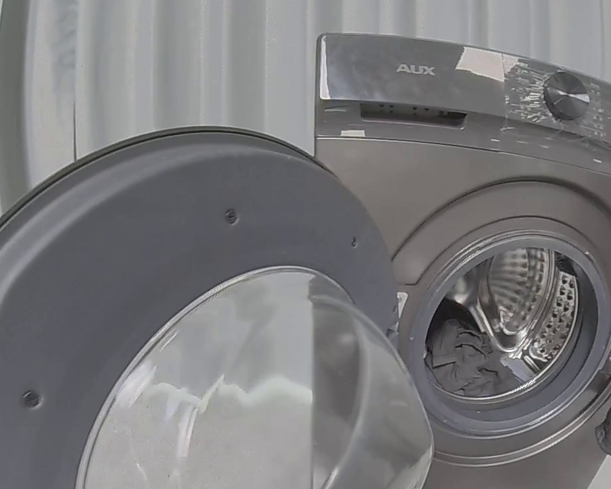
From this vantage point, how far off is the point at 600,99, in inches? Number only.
13.8
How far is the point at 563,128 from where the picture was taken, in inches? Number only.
13.9
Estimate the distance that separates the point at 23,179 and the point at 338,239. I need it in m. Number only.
1.098
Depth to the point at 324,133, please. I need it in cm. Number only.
39.8
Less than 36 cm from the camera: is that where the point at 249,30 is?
no
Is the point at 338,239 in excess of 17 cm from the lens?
yes
